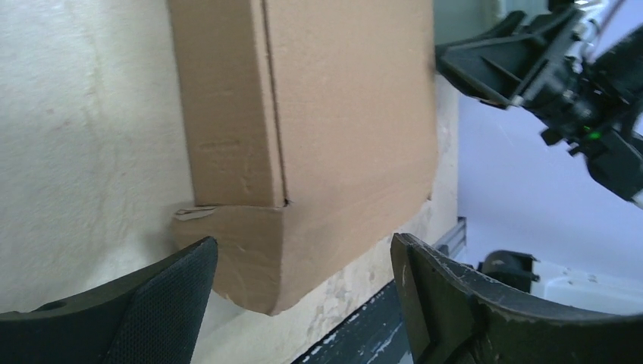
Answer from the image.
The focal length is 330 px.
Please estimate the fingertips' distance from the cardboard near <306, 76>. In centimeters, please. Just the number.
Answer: 7.8
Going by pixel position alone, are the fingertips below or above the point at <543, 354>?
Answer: above
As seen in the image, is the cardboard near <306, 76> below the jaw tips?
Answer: no
